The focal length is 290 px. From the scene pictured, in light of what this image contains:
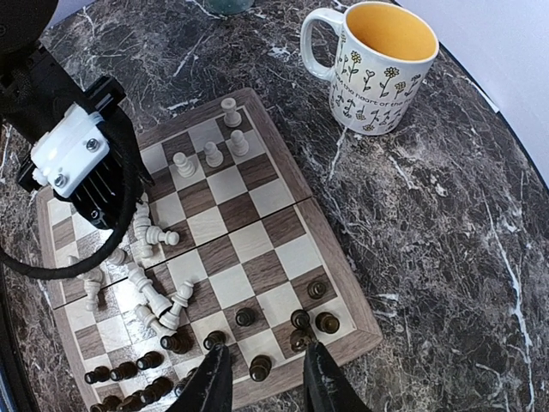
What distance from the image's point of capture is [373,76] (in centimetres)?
21.6

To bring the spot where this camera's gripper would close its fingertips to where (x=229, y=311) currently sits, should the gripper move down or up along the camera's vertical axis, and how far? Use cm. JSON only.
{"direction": "down", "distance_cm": 3.4}

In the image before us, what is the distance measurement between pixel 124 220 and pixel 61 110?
10.1 centimetres

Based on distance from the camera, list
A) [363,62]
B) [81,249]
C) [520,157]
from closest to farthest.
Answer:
[363,62] < [81,249] < [520,157]

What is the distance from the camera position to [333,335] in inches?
8.74

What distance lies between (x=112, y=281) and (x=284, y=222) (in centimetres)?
16.9

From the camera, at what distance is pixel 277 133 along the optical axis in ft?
0.925

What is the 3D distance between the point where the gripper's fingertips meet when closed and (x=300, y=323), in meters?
0.117

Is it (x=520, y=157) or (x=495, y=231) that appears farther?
(x=520, y=157)

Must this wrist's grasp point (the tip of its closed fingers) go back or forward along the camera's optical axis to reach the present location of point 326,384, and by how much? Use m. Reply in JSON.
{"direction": "back", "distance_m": 0.027}

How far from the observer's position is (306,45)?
0.280 meters

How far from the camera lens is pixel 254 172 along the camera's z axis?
27.0 cm

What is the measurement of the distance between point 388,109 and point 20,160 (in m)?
0.487

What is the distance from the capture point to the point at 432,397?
0.708 feet

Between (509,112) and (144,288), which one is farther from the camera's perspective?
(509,112)

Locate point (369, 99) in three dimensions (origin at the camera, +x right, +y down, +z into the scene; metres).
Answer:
(0.093, -0.096, 0.244)

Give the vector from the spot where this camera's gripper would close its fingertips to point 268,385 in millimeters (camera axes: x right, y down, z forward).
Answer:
(1, 95, 118)

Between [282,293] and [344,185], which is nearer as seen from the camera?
[282,293]

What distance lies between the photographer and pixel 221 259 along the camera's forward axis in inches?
9.68

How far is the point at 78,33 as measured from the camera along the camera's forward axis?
1.353 feet

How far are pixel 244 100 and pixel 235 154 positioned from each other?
0.066m

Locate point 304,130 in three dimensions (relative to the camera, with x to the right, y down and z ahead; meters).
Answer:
(0.041, -0.082, 0.311)

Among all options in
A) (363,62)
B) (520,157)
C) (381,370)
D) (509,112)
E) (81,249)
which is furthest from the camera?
(509,112)

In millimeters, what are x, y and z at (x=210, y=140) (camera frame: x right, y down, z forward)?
(-56, -66, 284)

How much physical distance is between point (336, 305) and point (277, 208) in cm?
9.8

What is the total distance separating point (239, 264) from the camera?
0.244m

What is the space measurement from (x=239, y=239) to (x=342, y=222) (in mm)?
100
